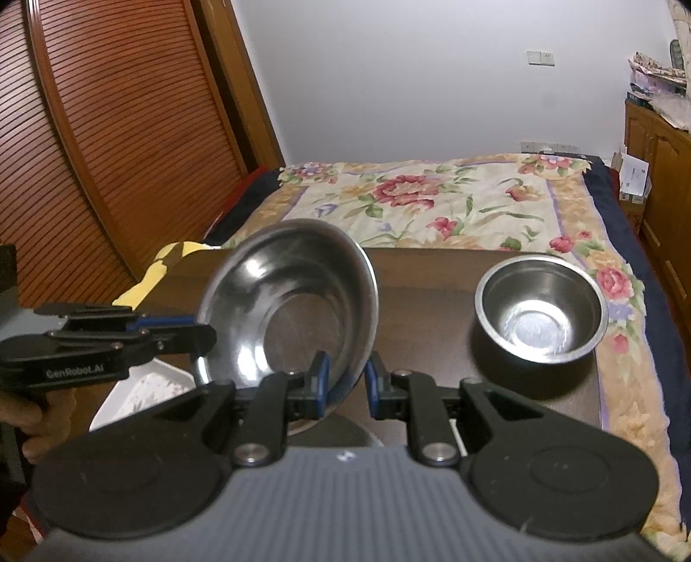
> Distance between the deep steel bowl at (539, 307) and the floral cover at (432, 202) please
32.6 inches.
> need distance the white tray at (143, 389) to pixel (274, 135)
95.4 inches.
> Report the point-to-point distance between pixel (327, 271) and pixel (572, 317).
9.8 inches.
